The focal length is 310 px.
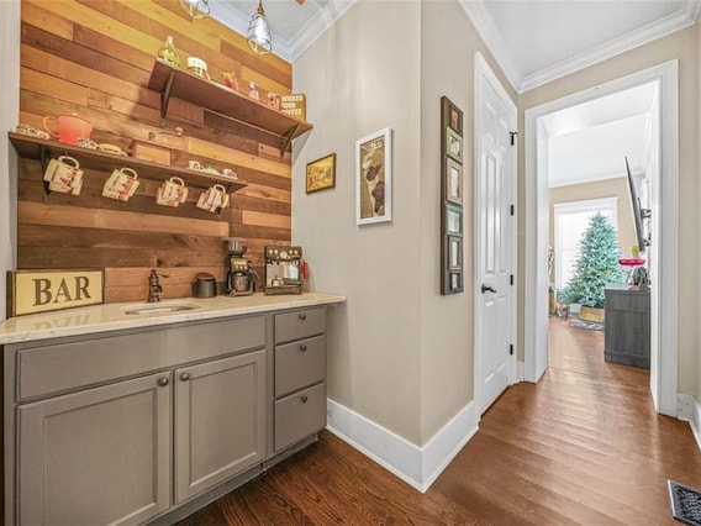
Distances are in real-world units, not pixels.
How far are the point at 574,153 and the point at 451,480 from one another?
5420 millimetres

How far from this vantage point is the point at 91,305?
5.22ft

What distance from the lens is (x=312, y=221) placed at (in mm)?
2252

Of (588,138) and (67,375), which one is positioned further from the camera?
(588,138)

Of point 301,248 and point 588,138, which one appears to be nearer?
point 301,248

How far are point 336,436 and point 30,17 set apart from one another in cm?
267

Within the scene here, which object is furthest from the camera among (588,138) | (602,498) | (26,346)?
(588,138)

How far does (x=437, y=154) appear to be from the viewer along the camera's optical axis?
166 cm

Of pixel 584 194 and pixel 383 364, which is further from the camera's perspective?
pixel 584 194

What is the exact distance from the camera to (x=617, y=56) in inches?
91.5

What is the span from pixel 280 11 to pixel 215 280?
1.85 m

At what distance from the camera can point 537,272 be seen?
2.71 m

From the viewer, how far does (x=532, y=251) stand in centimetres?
271

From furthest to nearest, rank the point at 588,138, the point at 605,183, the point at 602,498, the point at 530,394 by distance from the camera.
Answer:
1. the point at 605,183
2. the point at 588,138
3. the point at 530,394
4. the point at 602,498

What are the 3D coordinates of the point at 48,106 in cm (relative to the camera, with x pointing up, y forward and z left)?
(74, 156, 143)

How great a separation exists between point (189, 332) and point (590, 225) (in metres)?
7.30

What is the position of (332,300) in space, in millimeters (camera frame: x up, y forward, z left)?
(-224, 1855, 100)

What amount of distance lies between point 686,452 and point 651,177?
3256mm

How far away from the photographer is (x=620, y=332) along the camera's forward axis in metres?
3.23

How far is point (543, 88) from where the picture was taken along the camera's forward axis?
8.85ft

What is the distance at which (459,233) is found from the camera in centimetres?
181

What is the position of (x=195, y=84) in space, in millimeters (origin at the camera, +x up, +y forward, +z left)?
(996, 1779, 858)

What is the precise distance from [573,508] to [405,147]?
1859 mm
